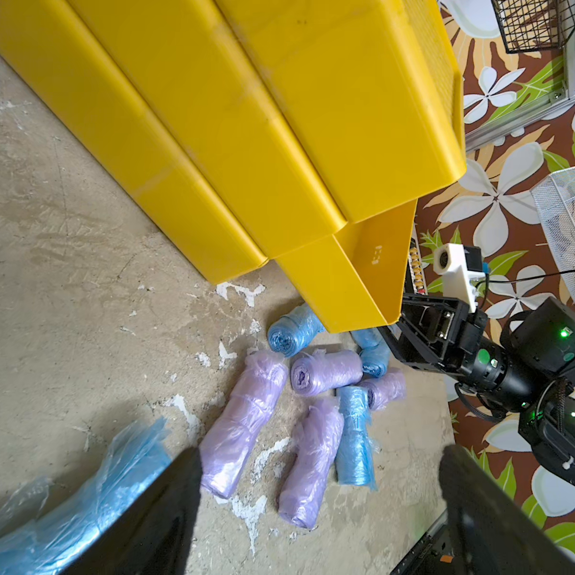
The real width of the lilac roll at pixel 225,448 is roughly 3.3 centimetres.
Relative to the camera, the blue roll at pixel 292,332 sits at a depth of 31.6 centimetres.
